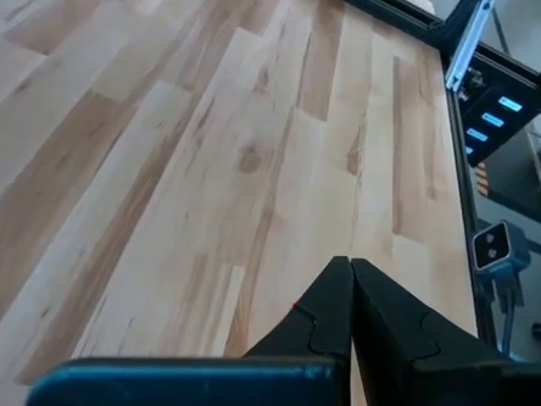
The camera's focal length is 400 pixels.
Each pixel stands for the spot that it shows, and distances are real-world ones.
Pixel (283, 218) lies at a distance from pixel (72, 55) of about 0.242 m.
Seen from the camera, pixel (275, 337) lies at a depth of 0.063 m.
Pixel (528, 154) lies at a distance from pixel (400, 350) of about 2.716 m.
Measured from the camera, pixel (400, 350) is 0.059 m away.
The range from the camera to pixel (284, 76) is 0.470 m.
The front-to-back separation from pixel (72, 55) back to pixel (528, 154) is 1.885 m.
